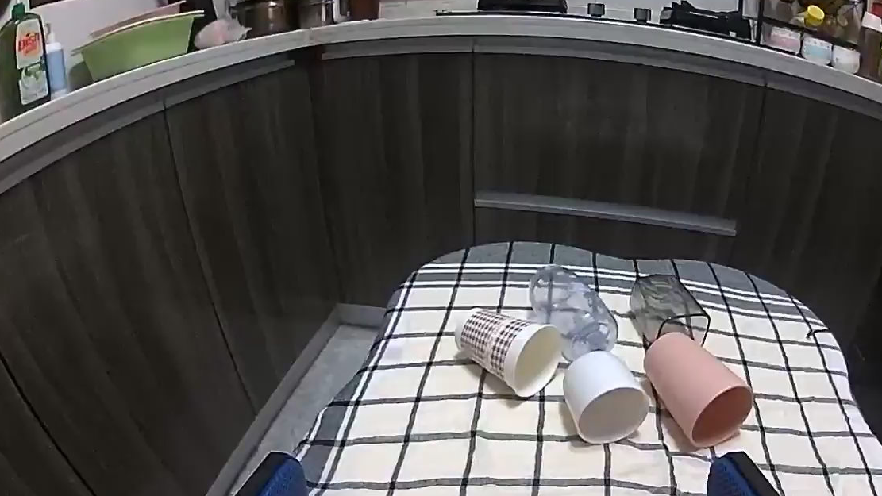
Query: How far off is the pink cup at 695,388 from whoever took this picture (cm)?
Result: The depth is 40.5 centimetres.
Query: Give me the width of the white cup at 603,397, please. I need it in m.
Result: 0.064 metres, roughly.
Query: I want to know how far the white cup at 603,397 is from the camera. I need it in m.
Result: 0.397 metres.
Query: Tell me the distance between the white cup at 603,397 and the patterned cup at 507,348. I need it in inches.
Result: roughly 4.1 inches
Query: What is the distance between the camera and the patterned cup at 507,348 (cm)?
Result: 45.0 centimetres, roughly.
